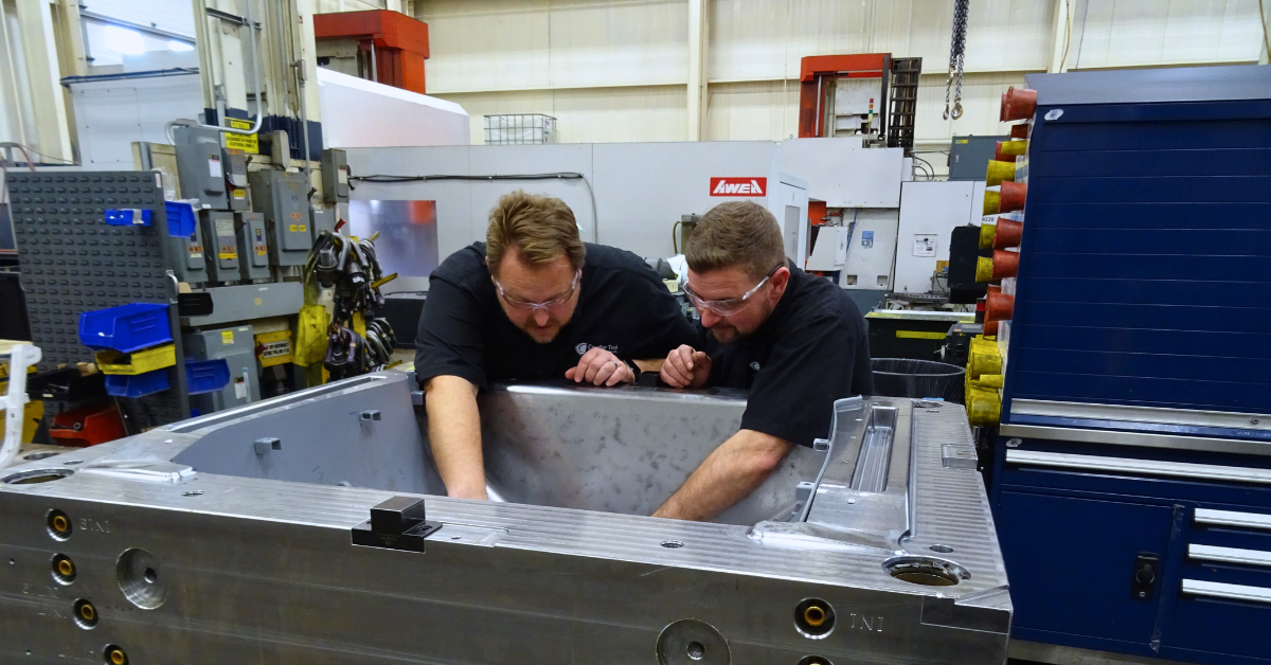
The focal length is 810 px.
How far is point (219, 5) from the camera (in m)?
4.077
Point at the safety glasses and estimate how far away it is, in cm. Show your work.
Location: (730, 302)
Endpoints: (693, 305), (783, 264)
Apparent size = sqrt((783 - 693)^2 + (305 - 264)^2) = 99 px
Real size ≈ 20.9 cm
Depth = focal length * real size / apparent size = 810 * 20.9 / 99 = 171.0 cm
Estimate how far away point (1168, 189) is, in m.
1.973
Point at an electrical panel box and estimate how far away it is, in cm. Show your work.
Location: (284, 214)
Endpoints: (272, 169), (297, 265)
Apparent size = sqrt((297 - 272)^2 + (265 - 169)^2) = 99 px
Real size ≈ 49.0 cm
Depth = focal length * real size / apparent size = 810 * 49.0 / 99 = 400.9 cm
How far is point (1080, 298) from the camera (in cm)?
204.8
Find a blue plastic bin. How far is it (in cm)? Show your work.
Location: (126, 327)
Endpoints: (81, 330), (166, 323)
Apparent size = sqrt((166 - 81)^2 + (330 - 323)^2) = 85 px
Real size ≈ 33.3 cm
Depth = focal length * real size / apparent size = 810 * 33.3 / 85 = 317.3 cm
